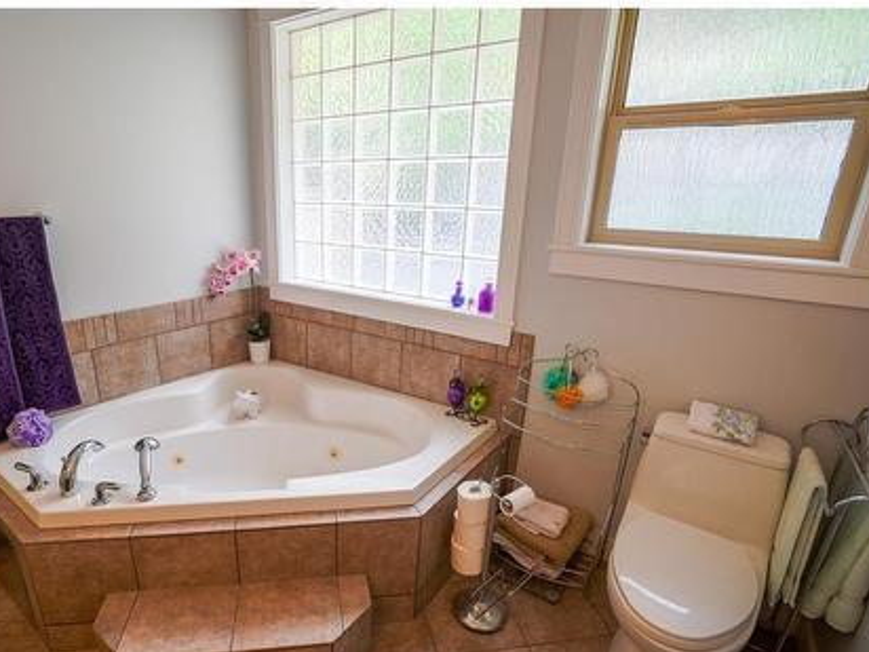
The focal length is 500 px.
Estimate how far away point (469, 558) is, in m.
1.734
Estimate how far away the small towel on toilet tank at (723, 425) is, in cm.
161.4
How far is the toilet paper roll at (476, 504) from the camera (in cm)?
168.8
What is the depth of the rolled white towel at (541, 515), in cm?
197.6
